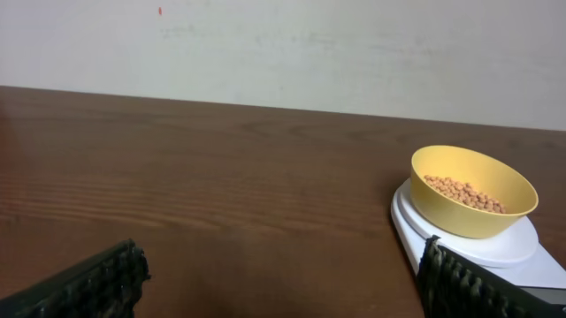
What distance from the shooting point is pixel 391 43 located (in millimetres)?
544

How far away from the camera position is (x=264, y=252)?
28.7 centimetres

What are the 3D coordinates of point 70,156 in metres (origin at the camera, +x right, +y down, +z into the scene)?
(-0.295, -0.004, 0.389)

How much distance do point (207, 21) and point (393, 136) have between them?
0.397m

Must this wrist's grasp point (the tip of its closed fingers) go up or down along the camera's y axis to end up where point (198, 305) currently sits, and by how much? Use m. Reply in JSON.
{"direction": "down", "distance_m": 0.087}

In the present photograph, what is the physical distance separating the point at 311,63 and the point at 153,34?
0.298 m

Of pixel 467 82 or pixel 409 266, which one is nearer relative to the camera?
pixel 409 266

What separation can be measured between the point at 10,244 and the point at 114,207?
0.089m

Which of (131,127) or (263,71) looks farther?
(263,71)

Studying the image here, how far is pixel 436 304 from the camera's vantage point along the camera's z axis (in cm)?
8.8

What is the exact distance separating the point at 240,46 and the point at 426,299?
0.532 meters

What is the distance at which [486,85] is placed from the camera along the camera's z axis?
0.594 metres

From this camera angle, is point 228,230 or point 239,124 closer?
point 228,230

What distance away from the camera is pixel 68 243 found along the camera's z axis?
27.4cm

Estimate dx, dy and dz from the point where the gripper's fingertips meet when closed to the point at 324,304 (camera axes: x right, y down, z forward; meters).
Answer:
(0.034, 0.091, 0.151)

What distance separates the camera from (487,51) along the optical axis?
1.826ft

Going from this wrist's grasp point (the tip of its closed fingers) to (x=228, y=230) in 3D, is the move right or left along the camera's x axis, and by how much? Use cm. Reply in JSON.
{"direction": "left", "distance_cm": 6.0}

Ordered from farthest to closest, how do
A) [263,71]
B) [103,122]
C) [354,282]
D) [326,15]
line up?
[263,71], [326,15], [103,122], [354,282]

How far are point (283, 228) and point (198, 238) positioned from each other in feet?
0.294

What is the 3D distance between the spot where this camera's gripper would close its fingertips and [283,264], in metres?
0.194

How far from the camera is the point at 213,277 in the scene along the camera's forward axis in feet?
0.848

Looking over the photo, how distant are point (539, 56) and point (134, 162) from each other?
2.500ft

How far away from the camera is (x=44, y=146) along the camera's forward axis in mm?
405

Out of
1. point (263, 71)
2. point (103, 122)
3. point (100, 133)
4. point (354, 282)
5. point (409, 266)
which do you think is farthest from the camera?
point (263, 71)

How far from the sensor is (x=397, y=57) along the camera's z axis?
0.559 m

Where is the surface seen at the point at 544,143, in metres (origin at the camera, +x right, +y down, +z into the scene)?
(0.516, -0.032, 0.568)

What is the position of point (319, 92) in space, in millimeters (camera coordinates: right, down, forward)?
(70, -139, 593)
